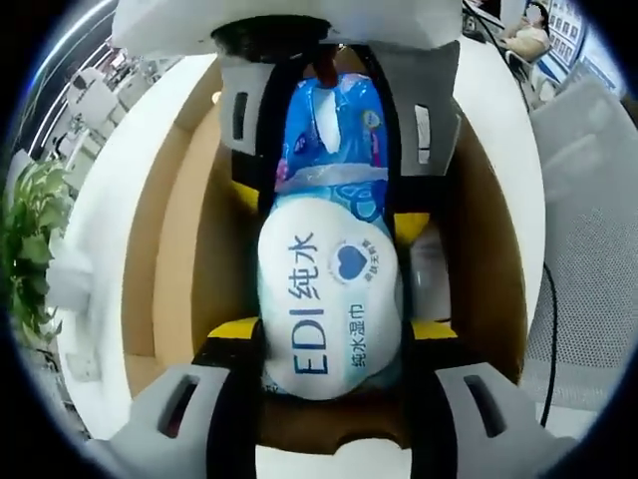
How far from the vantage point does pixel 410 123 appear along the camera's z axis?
0.070 meters

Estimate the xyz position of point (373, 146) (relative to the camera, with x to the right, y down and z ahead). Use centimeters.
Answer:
(3.3, -6.1, 14.1)

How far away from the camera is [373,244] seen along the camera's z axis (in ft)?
0.332

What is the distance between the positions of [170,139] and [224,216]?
0.205 meters

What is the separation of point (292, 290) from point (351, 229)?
0.042 metres

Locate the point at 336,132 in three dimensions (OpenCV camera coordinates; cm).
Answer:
(0.6, -6.9, 13.8)

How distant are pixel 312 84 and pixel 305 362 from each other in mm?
218

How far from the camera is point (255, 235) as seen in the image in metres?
0.137

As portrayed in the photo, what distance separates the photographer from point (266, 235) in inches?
4.36

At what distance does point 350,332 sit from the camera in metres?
0.091

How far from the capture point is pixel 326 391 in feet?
0.281

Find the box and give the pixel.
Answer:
[175,249]

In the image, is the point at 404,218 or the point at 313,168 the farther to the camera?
the point at 313,168

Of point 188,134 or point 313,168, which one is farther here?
point 188,134

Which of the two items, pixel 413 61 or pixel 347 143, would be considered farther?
pixel 347 143

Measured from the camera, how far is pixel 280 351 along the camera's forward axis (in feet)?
0.304

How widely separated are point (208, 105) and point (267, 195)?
192 mm

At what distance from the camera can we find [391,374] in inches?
3.54
